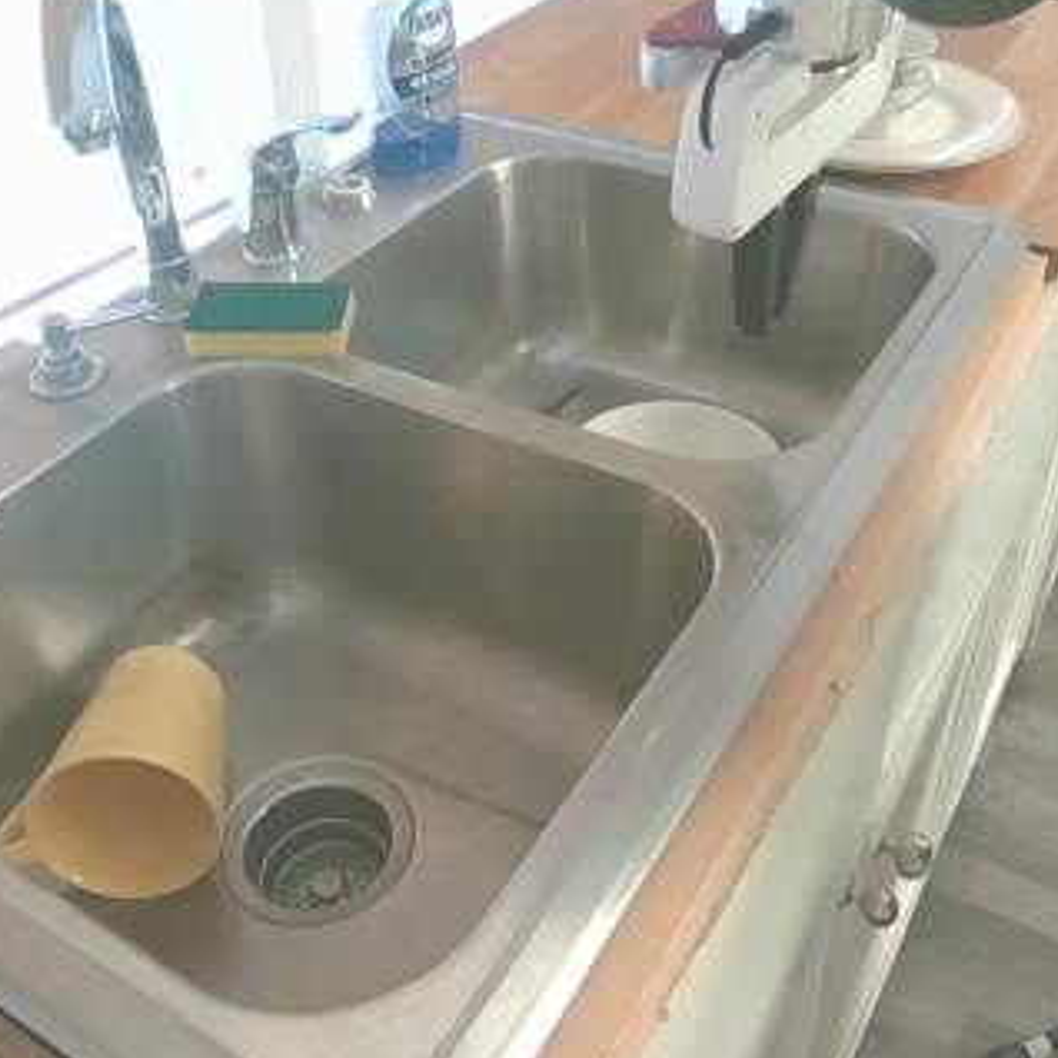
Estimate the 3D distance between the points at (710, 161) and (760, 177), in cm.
3.5
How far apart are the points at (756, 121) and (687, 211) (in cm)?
5.4
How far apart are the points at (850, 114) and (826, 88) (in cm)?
4.3
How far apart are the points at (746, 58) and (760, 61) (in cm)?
1.4
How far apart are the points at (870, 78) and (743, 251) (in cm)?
12.4
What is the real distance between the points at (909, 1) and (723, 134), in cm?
11.2
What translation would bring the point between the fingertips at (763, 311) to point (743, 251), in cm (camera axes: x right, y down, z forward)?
-2.1, -3.0, -5.0
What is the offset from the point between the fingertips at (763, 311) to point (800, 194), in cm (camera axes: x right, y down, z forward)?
1.4, -6.3, -3.4
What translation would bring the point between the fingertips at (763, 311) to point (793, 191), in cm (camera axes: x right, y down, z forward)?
1.0, -6.5, -3.2
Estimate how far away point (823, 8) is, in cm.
61.5
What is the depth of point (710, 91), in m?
0.595
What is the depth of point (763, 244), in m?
0.700
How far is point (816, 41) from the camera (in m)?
0.625
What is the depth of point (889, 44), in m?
0.730
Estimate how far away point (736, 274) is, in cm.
72.5
